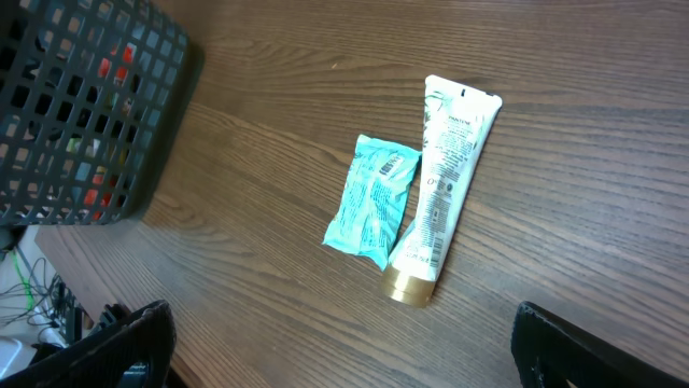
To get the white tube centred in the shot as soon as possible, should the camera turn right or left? Right
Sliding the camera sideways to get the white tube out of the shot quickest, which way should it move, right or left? Left
